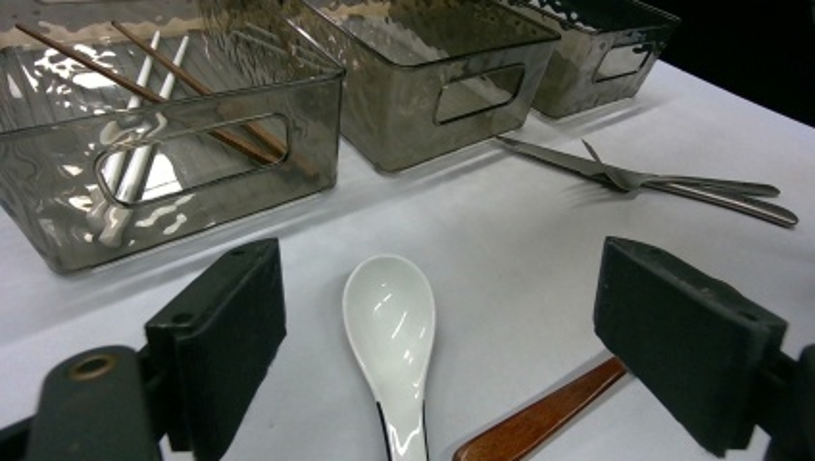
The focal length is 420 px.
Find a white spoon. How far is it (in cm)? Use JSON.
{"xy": [389, 321], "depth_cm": 18.8}
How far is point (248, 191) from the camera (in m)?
0.221
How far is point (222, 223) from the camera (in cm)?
22.7
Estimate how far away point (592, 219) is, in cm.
28.0
